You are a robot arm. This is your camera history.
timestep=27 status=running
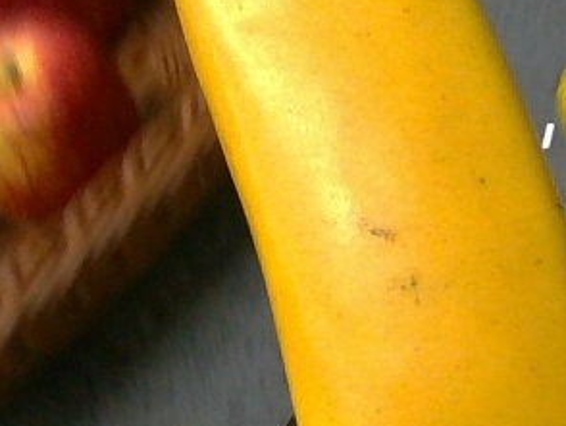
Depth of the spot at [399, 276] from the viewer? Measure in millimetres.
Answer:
71 mm.
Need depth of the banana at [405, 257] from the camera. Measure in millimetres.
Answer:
72 mm.
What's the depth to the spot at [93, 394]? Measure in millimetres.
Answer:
278 mm.
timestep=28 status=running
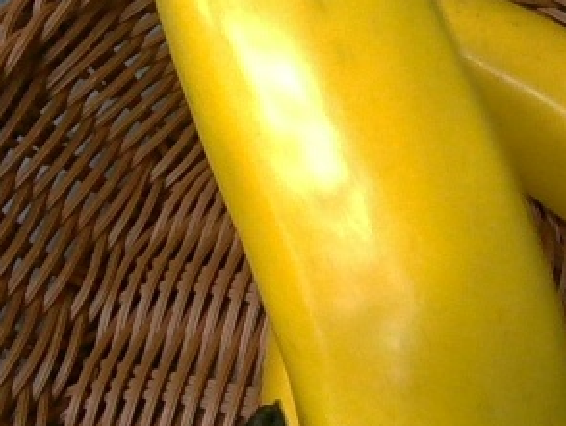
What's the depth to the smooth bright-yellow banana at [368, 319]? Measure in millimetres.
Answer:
89 mm.
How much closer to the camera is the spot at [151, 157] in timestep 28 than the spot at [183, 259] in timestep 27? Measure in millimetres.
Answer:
72 mm.
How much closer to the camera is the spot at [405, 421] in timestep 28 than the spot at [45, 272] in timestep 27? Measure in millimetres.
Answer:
148 mm.
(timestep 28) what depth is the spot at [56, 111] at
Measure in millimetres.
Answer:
211 mm.
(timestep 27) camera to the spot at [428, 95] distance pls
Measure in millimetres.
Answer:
77 mm.
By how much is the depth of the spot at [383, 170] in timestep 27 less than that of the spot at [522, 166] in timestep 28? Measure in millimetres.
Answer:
121 mm.
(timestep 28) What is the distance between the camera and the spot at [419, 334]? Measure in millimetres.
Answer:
87 mm.
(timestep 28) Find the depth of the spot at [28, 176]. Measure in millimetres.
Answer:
208 mm.
